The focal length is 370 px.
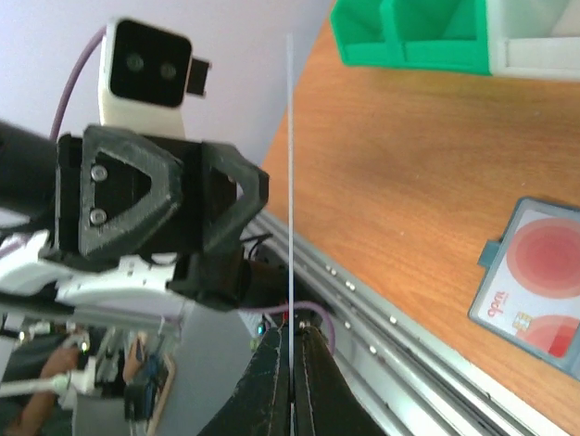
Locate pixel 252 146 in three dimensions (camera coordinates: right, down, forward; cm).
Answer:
(-7.7, -14.8, 75.1)

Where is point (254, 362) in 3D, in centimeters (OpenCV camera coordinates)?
(-0.7, 2.8, 7.2)

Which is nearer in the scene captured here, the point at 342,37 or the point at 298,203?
the point at 342,37

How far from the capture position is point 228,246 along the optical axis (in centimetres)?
20.4

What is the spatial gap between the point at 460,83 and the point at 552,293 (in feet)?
0.728

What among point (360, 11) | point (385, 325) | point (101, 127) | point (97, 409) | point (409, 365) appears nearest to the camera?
point (101, 127)

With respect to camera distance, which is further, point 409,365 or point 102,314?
point 102,314

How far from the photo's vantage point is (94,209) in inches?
6.81

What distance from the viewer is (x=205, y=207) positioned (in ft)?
0.694

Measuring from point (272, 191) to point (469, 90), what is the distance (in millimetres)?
348

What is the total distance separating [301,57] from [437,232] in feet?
1.747

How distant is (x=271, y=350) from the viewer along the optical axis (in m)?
0.077

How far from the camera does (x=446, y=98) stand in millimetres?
370

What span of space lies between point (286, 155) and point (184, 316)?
1.345 ft

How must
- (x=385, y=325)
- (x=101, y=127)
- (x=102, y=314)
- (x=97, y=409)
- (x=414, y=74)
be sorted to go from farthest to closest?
(x=97, y=409), (x=102, y=314), (x=414, y=74), (x=385, y=325), (x=101, y=127)

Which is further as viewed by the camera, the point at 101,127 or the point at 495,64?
the point at 495,64

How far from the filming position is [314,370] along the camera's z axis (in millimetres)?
69

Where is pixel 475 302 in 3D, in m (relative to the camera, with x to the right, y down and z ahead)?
(0.138, 0.063, 0.270)

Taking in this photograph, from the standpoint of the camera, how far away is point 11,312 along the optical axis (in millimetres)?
466

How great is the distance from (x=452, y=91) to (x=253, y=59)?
44.1 cm

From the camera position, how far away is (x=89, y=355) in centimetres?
126.5

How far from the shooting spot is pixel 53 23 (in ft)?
1.800

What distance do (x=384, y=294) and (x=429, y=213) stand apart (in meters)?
0.090
